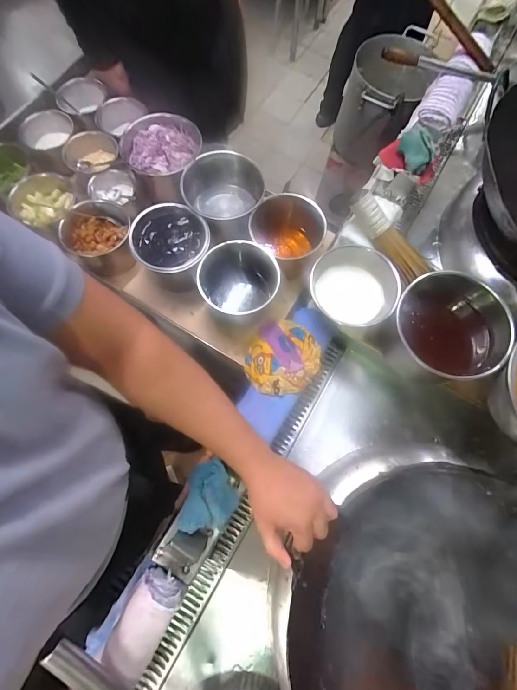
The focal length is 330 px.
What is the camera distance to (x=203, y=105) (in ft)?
3.193

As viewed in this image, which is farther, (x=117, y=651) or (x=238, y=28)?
(x=238, y=28)

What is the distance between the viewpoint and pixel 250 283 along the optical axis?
28.47 inches

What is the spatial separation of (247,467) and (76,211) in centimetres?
63.4

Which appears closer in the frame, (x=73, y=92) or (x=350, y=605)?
(x=350, y=605)

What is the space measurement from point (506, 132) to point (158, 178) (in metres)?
0.735

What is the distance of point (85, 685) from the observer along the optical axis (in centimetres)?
44.3

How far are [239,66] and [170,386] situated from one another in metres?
0.811

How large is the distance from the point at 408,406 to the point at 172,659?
0.641 m

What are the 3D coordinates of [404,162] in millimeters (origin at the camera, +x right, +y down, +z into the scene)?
(358, -445, 818)

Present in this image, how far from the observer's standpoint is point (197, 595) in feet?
1.992

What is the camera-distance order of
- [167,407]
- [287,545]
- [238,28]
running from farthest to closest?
1. [238,28]
2. [287,545]
3. [167,407]

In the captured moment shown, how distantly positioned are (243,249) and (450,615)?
70.5 centimetres

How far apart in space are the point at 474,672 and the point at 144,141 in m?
1.102

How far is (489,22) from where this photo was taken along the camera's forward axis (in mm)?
1076

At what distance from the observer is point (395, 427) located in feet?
2.278

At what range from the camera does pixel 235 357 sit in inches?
27.53

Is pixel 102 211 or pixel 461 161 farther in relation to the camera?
pixel 461 161

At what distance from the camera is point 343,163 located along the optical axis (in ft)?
4.759

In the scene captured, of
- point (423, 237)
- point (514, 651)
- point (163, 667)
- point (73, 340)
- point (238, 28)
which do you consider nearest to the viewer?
point (73, 340)

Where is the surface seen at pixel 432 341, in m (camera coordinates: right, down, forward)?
(0.331, -0.008, 0.636)

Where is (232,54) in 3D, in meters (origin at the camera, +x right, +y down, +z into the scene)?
(-0.060, -0.662, 0.761)

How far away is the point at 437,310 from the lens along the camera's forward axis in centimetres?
62.8
